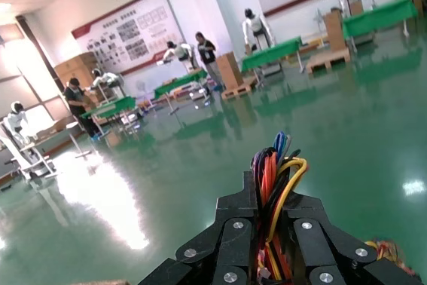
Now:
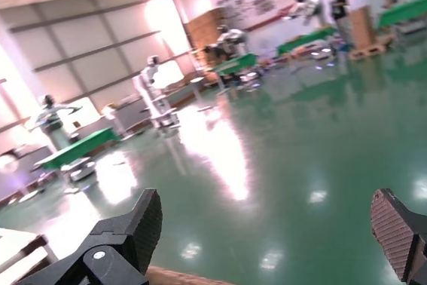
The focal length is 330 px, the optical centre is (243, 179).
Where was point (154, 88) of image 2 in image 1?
[20, 136]
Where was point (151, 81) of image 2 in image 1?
[17, 128]
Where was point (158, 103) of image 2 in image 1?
[27, 152]
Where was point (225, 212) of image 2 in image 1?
[115, 254]
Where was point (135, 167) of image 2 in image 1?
[2, 227]
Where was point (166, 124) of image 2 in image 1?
[39, 174]
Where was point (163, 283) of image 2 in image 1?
out of view
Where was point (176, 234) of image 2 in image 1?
out of view
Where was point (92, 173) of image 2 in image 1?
out of view
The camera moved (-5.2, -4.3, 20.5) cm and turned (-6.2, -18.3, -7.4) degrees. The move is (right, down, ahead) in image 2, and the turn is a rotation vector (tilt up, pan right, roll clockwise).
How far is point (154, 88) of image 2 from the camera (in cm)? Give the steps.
Match in image 1: (20, 136)
Lens distortion: small
Without the rotation = (20, 136) rotated by (6.2, 18.3, 7.4) degrees = (155, 89)
Parallax in x = 155 - 154 = 1 px, too small to triangulate
Depth ≈ 769.1 cm
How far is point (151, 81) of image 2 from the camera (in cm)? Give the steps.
Match in image 1: (17, 128)
Lens distortion: small
Without the rotation = (17, 128) rotated by (6.2, 18.3, 7.4) degrees = (153, 81)
Parallax in x = 153 - 151 = 2 px, too small to triangulate
Depth ≈ 765.2 cm
